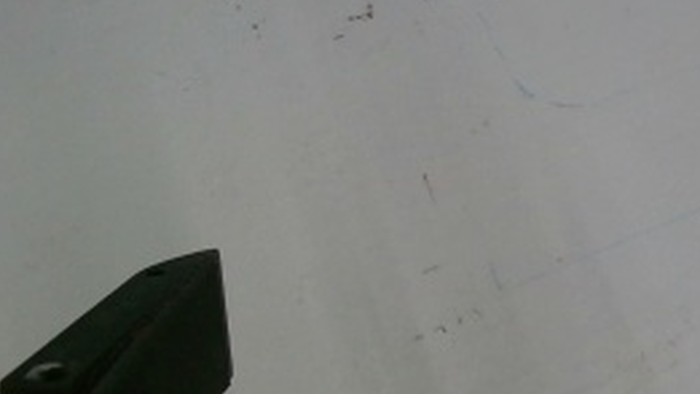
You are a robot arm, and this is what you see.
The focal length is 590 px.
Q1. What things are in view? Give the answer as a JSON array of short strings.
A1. ["dark angular gripper part", "pale marked surface"]

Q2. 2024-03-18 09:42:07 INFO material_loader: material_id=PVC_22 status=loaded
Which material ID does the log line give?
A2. PVC_22

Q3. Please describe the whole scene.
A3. A pale, greyish-white surface fills most of the view, with small dark specks and faint bluish lines on it. A dark, angular part, probably one of the gripper's fingers, reaches in from the lower left. No other objects are in sight.

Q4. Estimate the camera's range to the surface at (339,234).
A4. It's about 27 cm away.

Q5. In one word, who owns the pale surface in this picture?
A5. Unknown

